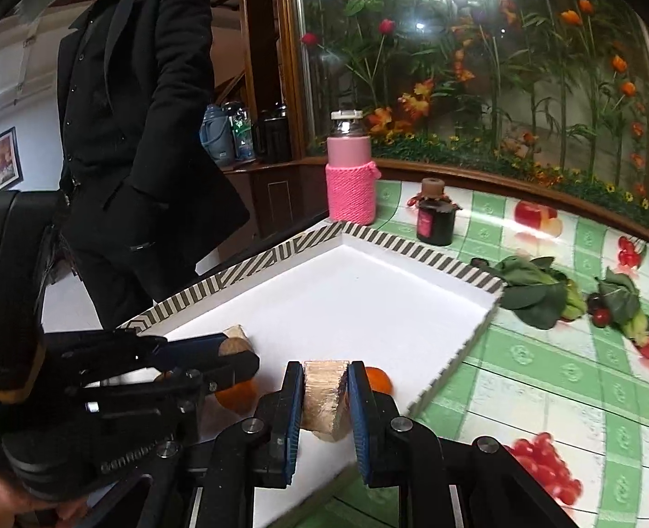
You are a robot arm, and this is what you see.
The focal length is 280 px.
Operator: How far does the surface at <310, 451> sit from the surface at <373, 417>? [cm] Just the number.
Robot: 10.1
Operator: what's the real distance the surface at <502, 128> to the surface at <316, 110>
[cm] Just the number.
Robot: 85.9
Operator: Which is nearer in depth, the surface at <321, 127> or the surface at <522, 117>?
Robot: surface at <522, 117>
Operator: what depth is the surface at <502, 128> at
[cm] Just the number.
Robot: 90.3
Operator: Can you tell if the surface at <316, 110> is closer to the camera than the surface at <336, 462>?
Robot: No.
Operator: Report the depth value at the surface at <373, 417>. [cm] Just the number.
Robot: 7.8
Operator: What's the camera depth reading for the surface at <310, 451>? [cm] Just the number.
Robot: 14.9
